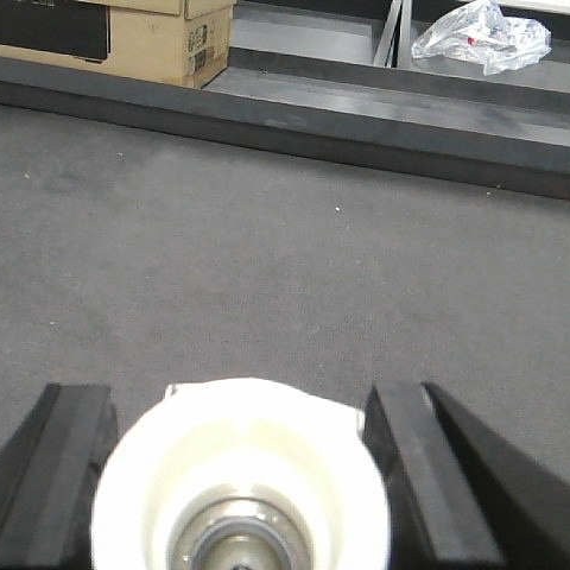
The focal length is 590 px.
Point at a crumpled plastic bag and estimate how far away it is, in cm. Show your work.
Location: (477, 33)
Edges: (431, 25), (549, 51)
Size in pixels = sqrt((549 - 431)**2 + (51 - 25)**2) = 121 px
Actual size ~ 28.4 cm
Distance = focal length * actual size / size in pixels = 590 * 28.4 / 121 = 138.5 cm
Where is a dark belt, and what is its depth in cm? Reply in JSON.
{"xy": [157, 236], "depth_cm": 70.2}
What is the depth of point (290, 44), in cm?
153.9
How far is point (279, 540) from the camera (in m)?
0.098
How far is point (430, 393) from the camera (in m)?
0.105
